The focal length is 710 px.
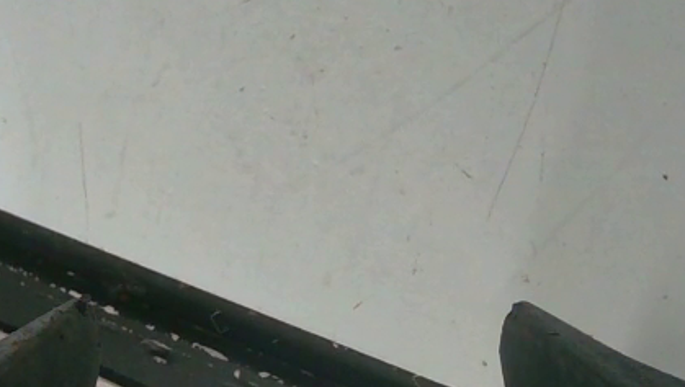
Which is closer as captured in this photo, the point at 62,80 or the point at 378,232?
the point at 378,232

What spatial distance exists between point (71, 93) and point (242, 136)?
4.80 inches

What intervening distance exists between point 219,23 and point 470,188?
0.172 metres

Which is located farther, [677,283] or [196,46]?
[196,46]

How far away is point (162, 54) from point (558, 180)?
0.779 feet

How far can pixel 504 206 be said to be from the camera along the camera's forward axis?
37.4 centimetres

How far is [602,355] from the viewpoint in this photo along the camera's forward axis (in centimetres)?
11.2

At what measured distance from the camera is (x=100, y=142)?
1.440ft

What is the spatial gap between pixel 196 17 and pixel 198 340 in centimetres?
19.6

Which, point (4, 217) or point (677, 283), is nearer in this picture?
point (677, 283)

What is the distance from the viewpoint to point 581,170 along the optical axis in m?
0.362

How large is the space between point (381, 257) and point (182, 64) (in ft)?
0.538

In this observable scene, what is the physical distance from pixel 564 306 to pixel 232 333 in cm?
19.8

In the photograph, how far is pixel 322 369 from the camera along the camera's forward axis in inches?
16.50

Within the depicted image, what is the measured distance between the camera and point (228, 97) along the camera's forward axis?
16.26 inches

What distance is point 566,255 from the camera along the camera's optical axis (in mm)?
366

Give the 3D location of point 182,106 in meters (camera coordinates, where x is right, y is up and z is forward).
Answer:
(-0.096, 0.052, 0.421)

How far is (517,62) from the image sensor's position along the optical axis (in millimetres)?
368

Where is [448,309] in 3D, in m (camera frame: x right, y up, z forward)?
(0.057, -0.063, 0.385)

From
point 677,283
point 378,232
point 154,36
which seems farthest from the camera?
point 154,36

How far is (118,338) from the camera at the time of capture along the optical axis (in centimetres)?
44.2

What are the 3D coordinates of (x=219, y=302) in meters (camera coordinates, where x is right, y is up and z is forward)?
(-0.077, -0.068, 0.434)

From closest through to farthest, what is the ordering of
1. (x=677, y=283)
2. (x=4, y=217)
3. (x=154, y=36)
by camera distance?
(x=677, y=283) < (x=154, y=36) < (x=4, y=217)
